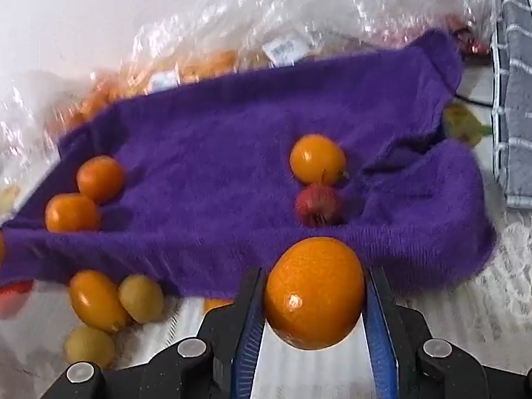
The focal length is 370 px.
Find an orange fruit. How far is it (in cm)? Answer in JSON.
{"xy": [315, 285], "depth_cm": 10.0}
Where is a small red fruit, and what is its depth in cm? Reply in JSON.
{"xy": [318, 204], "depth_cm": 19.0}
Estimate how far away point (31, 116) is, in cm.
37.8
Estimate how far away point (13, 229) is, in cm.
21.8
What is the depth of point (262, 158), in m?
0.272
